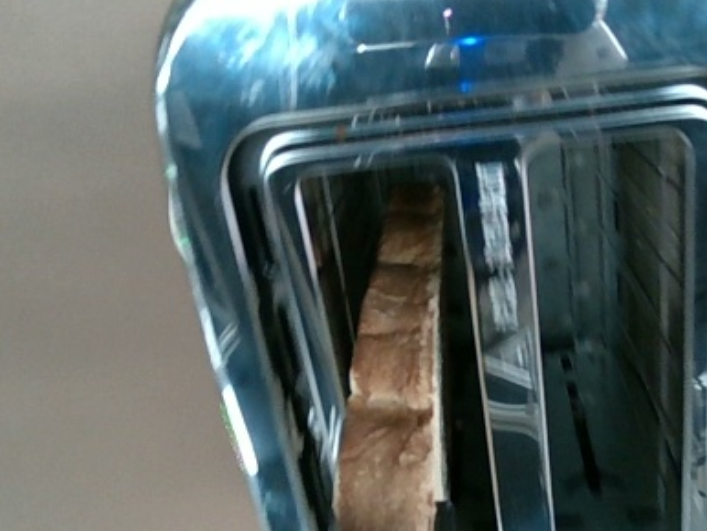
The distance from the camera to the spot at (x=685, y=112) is 143 millimeters.
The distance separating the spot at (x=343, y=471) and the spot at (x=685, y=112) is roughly 101 millimeters.
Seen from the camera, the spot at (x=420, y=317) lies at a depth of 152 millimeters.
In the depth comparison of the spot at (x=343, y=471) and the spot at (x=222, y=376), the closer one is the spot at (x=343, y=471).
